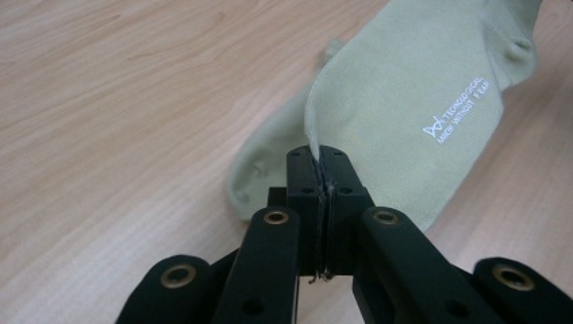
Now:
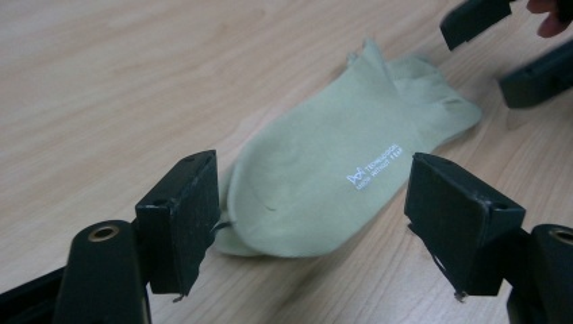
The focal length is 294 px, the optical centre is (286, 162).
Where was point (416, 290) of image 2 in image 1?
hidden
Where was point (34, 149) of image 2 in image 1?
[70, 126]
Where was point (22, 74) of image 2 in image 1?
[53, 63]
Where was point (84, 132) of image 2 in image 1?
[108, 112]
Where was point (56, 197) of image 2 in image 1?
[91, 164]
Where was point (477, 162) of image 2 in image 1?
hidden
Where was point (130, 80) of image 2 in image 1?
[142, 67]
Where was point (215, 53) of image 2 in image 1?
[214, 40]
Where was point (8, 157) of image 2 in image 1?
[52, 133]
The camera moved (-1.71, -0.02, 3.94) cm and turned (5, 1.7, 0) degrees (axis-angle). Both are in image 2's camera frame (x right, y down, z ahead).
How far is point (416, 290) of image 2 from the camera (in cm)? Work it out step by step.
Match in image 1: hidden, so can't triangulate
Estimated depth: about 13.8 cm
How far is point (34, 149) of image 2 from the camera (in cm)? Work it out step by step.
Match in image 1: (70, 126)
Lens distortion: small
Corrected for the turn = (70, 126) rotated by (-5, -1.7, 0) degrees = (58, 151)
Parallax in x = 58 - 34 = 24 px
Pixels from centre = 58 - 286 = -228 px
Depth = (focal length * move right - pixels from centre * move ahead) / parallax = (294 * (-1.71) - (-228) * 3.94) / 24 = (-502.74 - (-898.32)) / 24 = 395.58 / 24 = 16.5 cm
